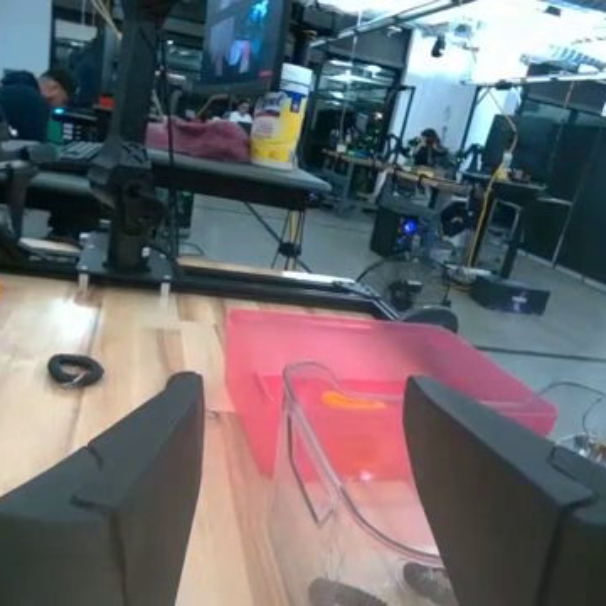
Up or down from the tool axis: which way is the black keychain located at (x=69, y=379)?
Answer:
down
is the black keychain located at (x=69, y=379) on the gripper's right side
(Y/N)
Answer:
N
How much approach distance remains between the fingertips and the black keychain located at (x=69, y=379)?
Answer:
0.327 m
